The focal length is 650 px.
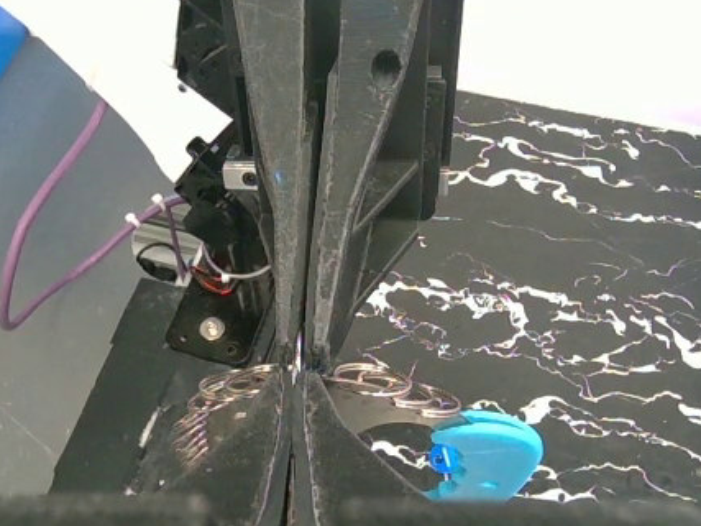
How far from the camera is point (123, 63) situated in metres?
0.387

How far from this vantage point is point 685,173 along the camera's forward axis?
61.0 cm

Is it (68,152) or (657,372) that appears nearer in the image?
(657,372)

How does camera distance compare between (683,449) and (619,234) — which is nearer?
(683,449)

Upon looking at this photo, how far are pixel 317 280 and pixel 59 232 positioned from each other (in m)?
0.471

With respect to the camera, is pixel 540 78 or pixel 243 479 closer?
pixel 243 479

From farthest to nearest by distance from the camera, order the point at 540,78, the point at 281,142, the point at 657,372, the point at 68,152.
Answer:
the point at 540,78, the point at 68,152, the point at 657,372, the point at 281,142

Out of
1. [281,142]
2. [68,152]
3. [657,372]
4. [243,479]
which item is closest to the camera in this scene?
[243,479]

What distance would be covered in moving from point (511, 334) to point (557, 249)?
3.76 inches

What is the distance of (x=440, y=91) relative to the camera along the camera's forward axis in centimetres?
20.0

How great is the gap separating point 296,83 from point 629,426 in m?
0.408

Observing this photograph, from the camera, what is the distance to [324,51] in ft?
0.570

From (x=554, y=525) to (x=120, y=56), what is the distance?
407 mm

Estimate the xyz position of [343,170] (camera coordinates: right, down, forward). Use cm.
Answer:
(-0.2, -2.4, 16.7)

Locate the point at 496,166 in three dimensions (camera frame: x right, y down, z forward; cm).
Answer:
(13.3, -8.7, 61.0)

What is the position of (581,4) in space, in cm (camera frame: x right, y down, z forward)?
(21.0, -23.6, 61.8)

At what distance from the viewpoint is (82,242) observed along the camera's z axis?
0.553m

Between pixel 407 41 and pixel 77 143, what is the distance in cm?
51.4

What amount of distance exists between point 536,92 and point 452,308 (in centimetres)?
26.6

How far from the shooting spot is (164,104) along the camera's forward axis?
401mm

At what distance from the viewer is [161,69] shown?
387mm

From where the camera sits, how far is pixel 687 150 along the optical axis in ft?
2.054

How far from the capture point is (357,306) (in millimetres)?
190
